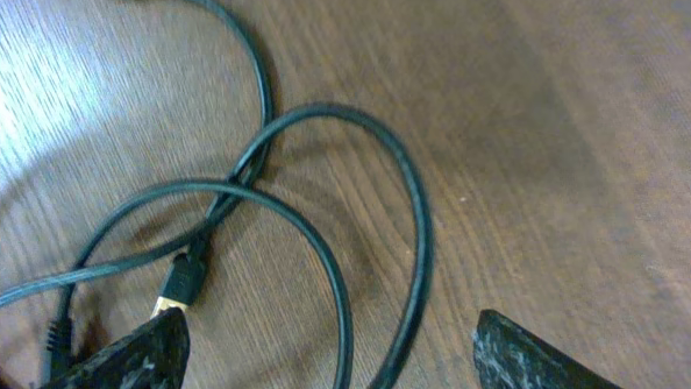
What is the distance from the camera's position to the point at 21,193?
179 mm

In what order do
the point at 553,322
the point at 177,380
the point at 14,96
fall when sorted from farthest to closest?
the point at 14,96
the point at 553,322
the point at 177,380

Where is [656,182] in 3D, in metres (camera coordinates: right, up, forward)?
(0.134, 0.005, 0.165)

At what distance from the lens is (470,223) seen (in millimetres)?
168

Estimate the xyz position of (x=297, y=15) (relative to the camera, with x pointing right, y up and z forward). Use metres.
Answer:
(-0.024, 0.087, 0.181)

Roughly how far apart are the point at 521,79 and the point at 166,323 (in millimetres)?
170

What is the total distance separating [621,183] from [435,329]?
4.03 inches

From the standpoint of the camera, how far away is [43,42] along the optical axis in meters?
0.186

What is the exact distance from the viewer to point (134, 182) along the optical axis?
177 millimetres

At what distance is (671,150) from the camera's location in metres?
0.166

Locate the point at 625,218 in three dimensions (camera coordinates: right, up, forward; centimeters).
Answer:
(12.0, -1.0, 16.5)

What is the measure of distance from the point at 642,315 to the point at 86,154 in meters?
0.261

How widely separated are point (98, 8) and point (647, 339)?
0.973 ft

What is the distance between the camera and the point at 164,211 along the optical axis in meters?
0.175

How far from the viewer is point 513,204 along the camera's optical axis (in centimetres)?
16.7

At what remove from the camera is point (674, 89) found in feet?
0.554

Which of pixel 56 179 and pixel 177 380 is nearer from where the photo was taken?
pixel 177 380

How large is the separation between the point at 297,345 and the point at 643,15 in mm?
214

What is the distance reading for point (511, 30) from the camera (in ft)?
0.574

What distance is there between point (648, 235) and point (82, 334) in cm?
25.6

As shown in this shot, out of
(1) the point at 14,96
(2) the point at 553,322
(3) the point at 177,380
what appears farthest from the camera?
(1) the point at 14,96

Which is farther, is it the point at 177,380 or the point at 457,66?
the point at 457,66

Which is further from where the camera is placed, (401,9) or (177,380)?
(401,9)
